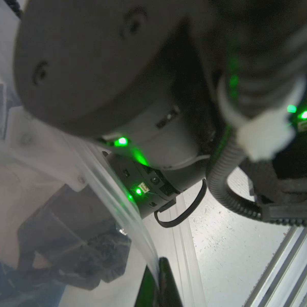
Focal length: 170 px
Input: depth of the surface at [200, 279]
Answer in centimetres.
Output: 23.4 centimetres.
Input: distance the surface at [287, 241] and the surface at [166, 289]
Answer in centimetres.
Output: 28.0 centimetres.
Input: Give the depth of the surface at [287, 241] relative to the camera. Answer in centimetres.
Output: 26.0 centimetres.
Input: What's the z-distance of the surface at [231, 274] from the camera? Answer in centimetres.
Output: 23.7 centimetres.
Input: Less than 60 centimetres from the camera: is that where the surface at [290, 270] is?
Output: Yes.
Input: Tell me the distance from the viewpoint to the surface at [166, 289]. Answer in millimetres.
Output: 66 millimetres.
